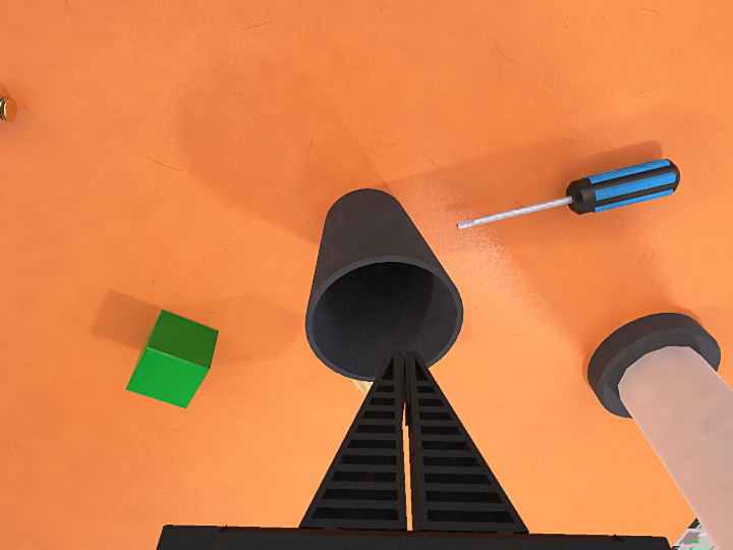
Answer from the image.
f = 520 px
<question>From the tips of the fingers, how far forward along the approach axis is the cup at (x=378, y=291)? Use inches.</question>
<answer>4.6 in</answer>
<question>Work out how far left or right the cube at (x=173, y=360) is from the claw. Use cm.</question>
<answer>12.6 cm to the left</answer>
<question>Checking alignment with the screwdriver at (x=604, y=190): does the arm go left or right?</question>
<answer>right</answer>
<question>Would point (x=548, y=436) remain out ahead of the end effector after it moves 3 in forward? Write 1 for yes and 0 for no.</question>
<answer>1</answer>
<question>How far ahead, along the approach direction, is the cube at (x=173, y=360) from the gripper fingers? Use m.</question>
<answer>0.093 m</answer>
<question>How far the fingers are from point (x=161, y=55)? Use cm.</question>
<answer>19.4 cm</answer>
